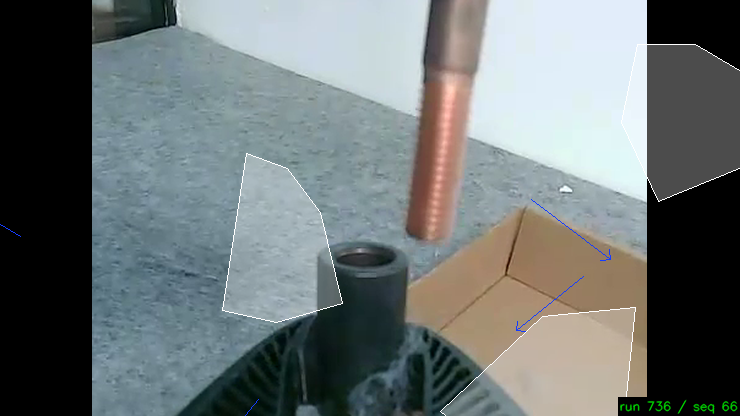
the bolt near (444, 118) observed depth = 97 millimetres.
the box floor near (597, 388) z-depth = 274 millimetres.
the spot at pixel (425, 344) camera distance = 114 millimetres.
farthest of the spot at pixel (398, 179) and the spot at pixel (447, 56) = The spot at pixel (398, 179).
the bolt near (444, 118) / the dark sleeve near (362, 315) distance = 40 millimetres.
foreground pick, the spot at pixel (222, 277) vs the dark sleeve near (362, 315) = The dark sleeve near (362, 315).
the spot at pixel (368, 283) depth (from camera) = 104 millimetres.
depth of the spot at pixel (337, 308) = 107 millimetres.
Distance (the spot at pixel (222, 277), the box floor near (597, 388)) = 217 millimetres.
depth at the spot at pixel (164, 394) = 258 millimetres.
